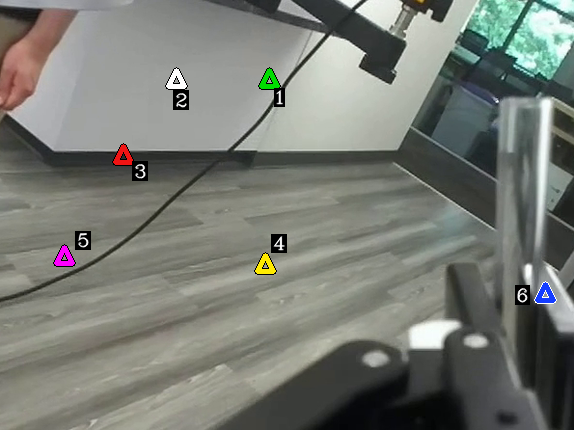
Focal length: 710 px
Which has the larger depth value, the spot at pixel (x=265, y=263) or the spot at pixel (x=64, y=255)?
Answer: The spot at pixel (x=265, y=263).
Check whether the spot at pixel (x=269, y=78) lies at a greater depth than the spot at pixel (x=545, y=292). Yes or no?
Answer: Yes.
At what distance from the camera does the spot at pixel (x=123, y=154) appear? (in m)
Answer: Approximately 3.16m.
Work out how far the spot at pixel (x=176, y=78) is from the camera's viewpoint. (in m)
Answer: Approximately 3.07m.
